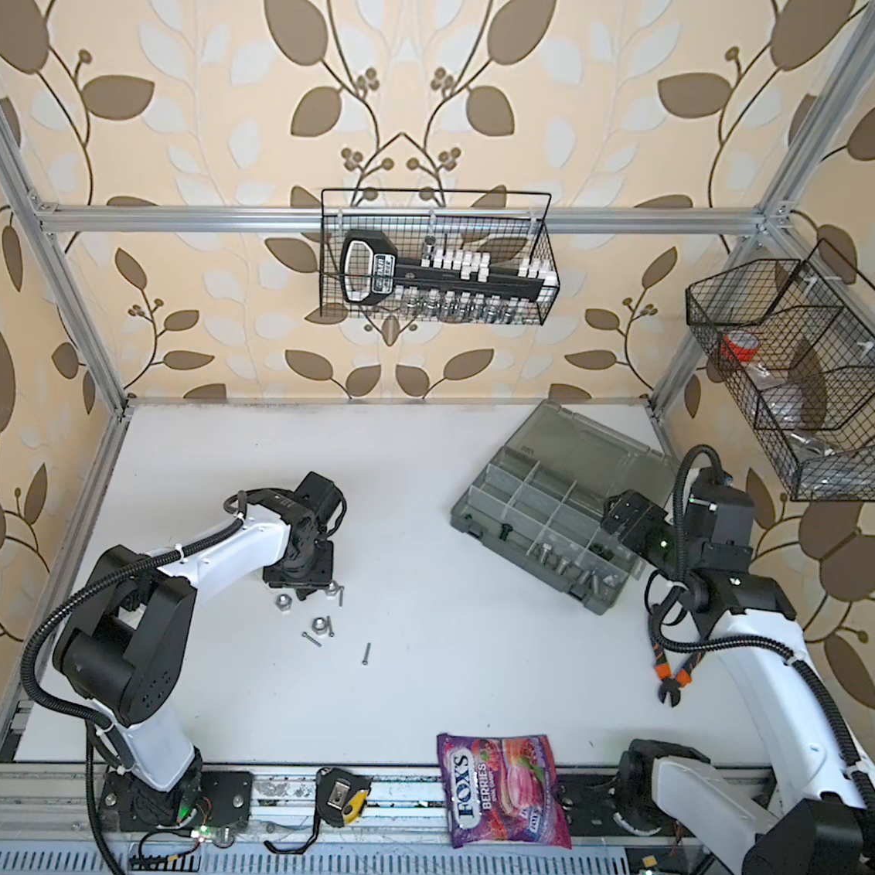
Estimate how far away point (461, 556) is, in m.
1.000
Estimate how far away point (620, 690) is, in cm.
84.6
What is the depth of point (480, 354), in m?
1.169
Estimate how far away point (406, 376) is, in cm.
121.8
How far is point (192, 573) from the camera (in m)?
0.510
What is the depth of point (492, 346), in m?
1.157
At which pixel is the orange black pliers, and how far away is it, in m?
(672, 683), 0.844 m
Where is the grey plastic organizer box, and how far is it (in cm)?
(553, 483), 106.5 cm
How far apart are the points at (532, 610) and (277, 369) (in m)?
0.685
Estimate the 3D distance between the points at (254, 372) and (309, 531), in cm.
61.4
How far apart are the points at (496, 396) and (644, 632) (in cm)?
56.2
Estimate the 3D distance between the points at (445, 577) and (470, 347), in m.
0.468
